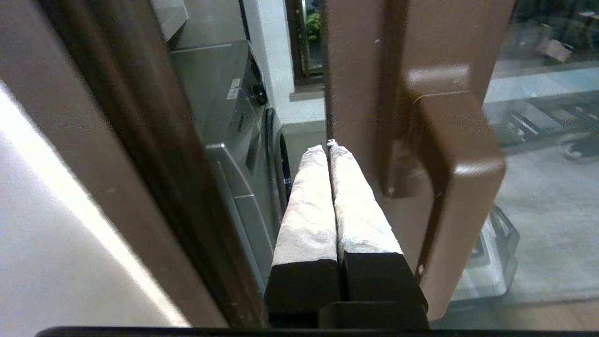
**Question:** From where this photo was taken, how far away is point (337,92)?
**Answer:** ~46.6 cm.

